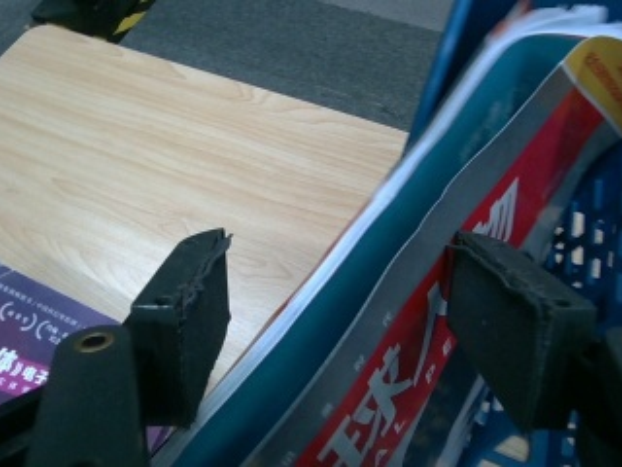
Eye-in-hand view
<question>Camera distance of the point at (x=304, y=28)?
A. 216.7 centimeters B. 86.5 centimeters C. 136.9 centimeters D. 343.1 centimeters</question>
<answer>C</answer>
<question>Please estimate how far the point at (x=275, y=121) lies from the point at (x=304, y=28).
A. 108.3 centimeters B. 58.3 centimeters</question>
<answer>A</answer>
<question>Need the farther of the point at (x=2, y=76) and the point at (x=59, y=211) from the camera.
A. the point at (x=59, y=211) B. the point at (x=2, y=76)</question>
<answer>B</answer>
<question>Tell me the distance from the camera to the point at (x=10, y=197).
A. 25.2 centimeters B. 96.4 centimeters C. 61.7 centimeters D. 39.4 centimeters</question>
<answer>D</answer>
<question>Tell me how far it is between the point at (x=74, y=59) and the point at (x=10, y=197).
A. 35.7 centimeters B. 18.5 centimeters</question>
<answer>B</answer>
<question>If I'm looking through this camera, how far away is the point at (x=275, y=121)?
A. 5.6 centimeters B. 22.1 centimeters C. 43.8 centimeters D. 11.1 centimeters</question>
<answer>C</answer>
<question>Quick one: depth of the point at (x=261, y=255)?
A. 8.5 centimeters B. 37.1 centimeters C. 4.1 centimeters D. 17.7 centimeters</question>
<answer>B</answer>
